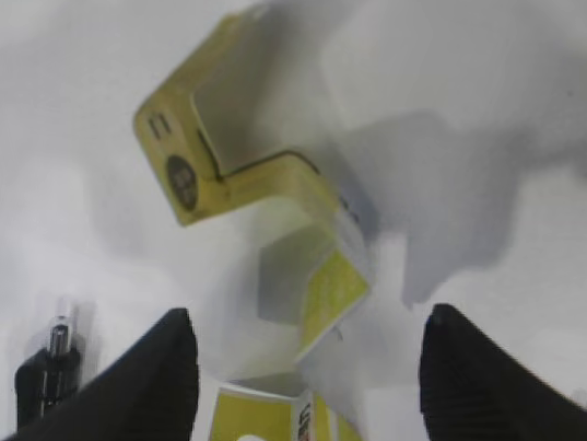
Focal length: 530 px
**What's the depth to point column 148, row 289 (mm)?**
143 millimetres

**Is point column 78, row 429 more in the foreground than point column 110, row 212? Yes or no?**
yes

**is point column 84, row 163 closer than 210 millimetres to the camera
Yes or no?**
yes

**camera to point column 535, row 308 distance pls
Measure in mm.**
136 millimetres

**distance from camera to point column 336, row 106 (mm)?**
124 millimetres

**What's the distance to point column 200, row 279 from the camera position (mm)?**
141 millimetres

